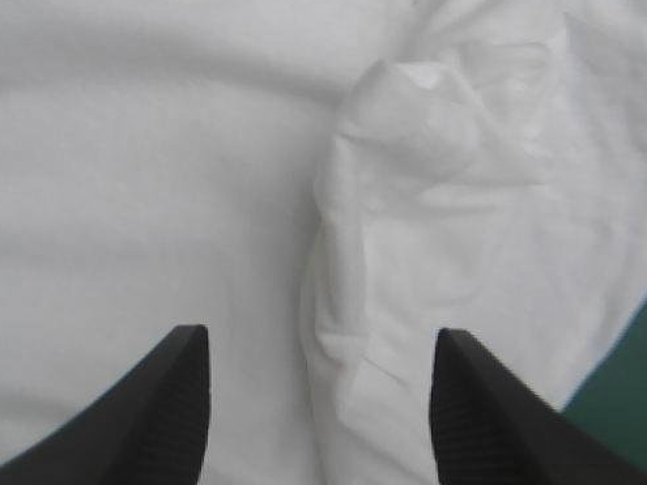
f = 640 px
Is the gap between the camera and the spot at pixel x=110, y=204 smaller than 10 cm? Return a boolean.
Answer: False
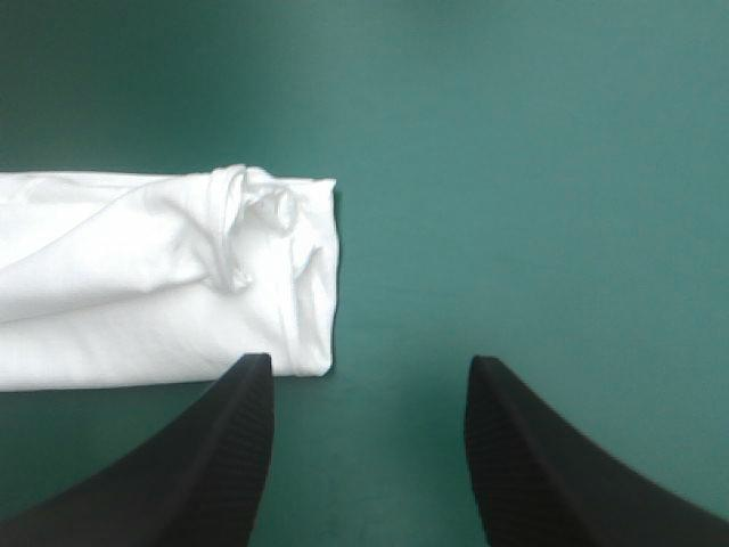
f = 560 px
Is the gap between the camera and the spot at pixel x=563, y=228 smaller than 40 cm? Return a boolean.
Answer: True
